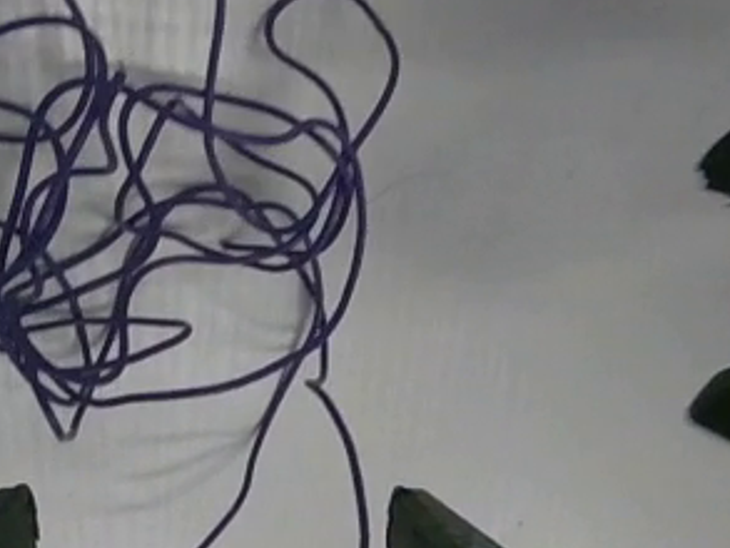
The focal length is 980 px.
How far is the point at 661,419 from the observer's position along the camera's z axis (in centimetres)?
32.0

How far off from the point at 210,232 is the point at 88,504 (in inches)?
2.86

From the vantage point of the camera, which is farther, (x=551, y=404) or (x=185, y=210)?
(x=551, y=404)

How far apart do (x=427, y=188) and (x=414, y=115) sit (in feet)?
0.060

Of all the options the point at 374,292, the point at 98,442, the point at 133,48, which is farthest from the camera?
the point at 374,292

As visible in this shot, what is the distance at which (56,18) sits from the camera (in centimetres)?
19.3

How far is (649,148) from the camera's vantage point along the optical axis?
0.281 metres

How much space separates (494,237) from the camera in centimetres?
26.5

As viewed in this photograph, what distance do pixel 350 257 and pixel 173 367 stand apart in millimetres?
51

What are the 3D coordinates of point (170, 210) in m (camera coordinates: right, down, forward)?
(-0.043, -0.014, 0.216)

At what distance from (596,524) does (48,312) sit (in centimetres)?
19.7

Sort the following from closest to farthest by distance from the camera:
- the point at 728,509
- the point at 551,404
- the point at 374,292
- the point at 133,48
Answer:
1. the point at 133,48
2. the point at 374,292
3. the point at 551,404
4. the point at 728,509

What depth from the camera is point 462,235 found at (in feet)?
0.851

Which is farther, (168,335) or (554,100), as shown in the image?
(554,100)

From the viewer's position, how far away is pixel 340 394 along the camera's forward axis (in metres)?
0.256

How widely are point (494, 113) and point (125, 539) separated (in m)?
0.140

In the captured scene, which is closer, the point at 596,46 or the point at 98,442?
the point at 98,442

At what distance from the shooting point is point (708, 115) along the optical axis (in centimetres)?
28.8

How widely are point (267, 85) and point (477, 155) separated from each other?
60 mm

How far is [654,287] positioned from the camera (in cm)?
30.0

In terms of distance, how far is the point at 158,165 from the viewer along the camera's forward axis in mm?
212

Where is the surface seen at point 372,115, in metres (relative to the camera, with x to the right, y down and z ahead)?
(0.001, -0.036, 0.235)

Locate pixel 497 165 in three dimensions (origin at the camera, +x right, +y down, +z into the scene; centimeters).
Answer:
(3.2, -2.6, 25.8)
